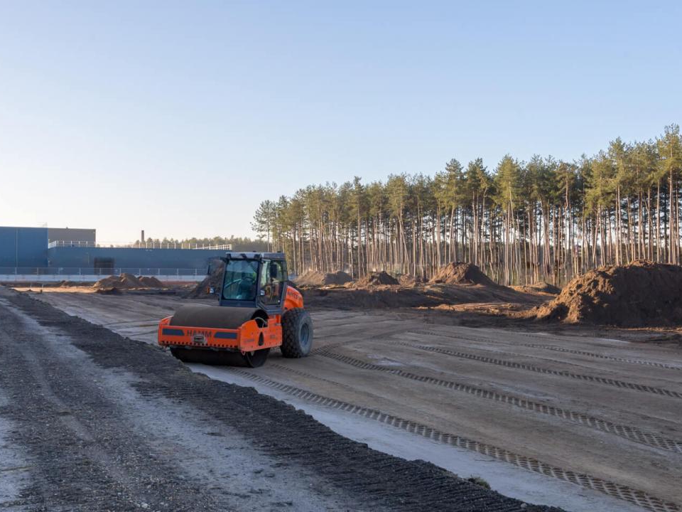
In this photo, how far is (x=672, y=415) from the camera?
9.95 m

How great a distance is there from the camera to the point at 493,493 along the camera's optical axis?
5807 mm

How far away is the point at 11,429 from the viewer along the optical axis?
7682 mm

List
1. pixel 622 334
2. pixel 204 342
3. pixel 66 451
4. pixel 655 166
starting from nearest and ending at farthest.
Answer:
pixel 66 451 < pixel 204 342 < pixel 622 334 < pixel 655 166

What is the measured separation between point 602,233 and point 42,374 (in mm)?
67060

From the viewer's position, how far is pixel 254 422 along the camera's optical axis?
836 cm

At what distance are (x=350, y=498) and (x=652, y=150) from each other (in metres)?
64.5

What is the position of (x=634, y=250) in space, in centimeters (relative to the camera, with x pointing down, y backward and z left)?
(-46, -6329, -2579)

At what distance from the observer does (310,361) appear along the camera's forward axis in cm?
1530

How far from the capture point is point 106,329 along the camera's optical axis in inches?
822

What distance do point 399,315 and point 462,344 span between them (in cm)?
1191

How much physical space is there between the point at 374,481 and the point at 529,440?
2911 mm

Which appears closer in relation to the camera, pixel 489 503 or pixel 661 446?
pixel 489 503

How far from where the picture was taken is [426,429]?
867 centimetres

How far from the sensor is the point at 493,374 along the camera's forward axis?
13.6 m

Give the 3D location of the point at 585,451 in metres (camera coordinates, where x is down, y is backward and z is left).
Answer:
(2.13, -7.79, -2.65)

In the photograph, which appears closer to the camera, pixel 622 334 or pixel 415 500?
pixel 415 500

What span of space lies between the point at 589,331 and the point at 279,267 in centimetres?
1293

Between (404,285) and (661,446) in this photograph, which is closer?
(661,446)

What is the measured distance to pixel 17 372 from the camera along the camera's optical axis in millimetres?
11803

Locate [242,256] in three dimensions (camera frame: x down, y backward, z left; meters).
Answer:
(0.01, -15.07, 2.10)

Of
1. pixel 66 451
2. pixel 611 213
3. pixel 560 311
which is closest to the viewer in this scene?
pixel 66 451

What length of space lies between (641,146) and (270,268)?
2237 inches
